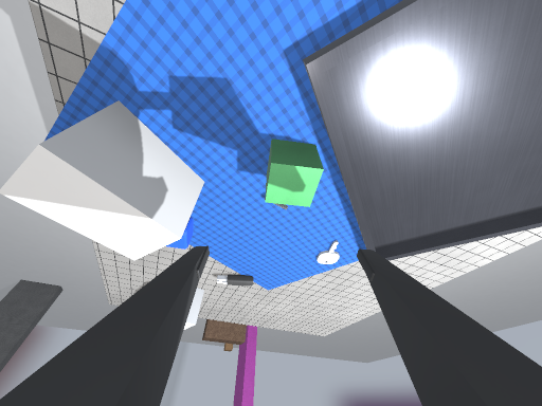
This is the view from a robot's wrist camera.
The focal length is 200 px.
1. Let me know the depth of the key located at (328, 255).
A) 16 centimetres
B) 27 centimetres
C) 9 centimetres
B
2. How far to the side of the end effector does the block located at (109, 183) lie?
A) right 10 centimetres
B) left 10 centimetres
B
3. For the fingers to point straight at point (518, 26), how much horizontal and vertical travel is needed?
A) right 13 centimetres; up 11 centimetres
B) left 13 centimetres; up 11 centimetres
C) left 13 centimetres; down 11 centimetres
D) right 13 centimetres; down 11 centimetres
A
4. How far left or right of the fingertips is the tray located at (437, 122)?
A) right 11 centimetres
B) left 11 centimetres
A
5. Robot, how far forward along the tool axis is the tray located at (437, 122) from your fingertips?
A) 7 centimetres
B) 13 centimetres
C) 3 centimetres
A
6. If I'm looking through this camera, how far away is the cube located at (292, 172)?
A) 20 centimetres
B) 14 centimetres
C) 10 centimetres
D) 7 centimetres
B
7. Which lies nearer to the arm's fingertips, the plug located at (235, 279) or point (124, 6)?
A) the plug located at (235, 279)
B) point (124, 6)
B
